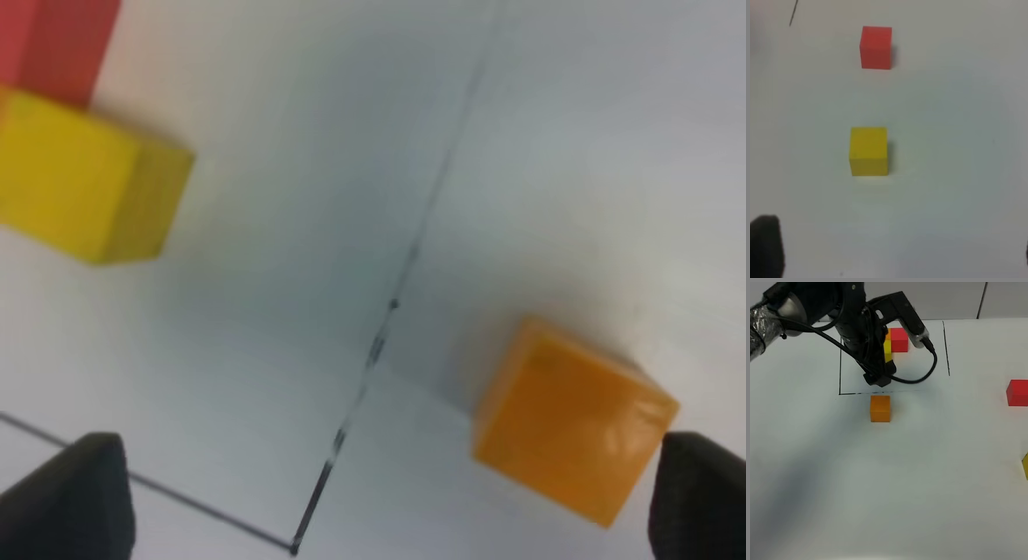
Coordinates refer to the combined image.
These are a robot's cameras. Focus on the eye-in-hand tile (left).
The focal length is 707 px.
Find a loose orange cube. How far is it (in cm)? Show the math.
Location: (570, 421)
Edges: (492, 380), (647, 462)
Apparent size = sqrt((647 - 492)^2 + (462 - 380)^2) = 175 px
Real size ≈ 5.1 cm
Distance = focal length * real size / apparent size = 707 * 5.1 / 175 = 20.6 cm
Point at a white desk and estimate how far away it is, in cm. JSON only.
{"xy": [606, 141], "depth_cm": 22.3}
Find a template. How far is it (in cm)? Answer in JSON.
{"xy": [88, 182], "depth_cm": 21.6}
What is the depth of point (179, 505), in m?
0.268
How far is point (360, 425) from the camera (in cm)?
25.1
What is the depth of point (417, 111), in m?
0.232
